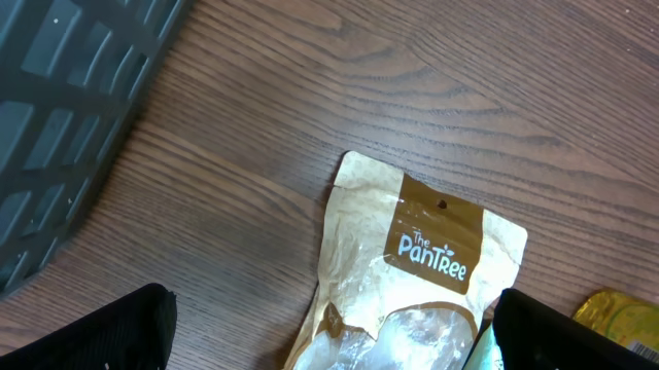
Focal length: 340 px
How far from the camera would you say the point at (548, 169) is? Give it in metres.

About 0.252 metres from the camera.

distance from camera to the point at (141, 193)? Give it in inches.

I'd say 8.9 inches.

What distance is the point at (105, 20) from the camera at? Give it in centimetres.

Roughly 14.3 centimetres from the viewpoint.

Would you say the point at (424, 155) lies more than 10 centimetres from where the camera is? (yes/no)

yes

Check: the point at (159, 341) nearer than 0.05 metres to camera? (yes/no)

no

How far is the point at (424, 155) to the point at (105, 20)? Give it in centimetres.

My estimate is 19.9 centimetres.

